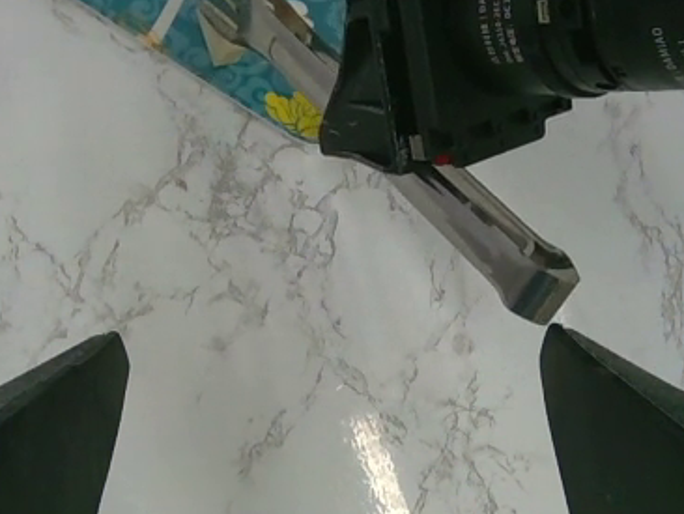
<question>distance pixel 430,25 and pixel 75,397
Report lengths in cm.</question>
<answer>16.9 centimeters</answer>
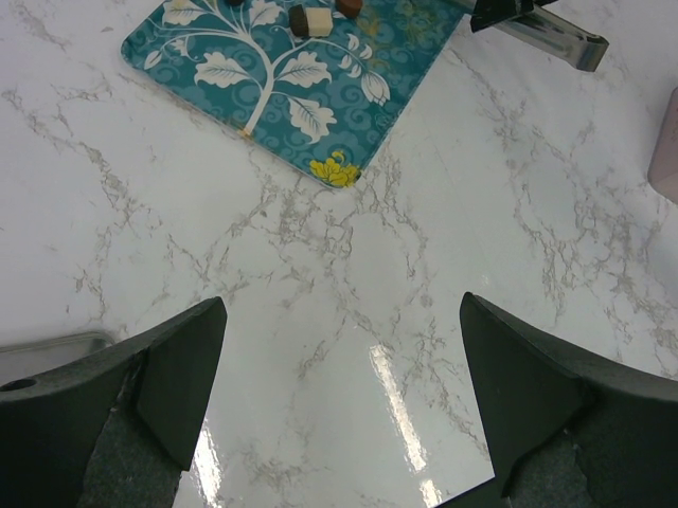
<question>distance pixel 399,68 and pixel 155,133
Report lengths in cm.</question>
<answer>27.1 centimeters</answer>
